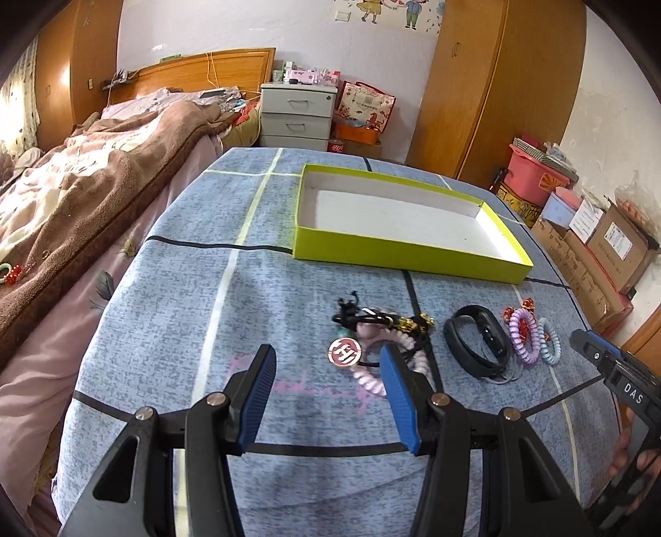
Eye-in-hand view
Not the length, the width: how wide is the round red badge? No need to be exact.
2 cm
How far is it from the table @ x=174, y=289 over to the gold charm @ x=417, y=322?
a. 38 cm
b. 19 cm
b
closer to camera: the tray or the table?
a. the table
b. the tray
a
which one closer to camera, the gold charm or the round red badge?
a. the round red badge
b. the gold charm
a
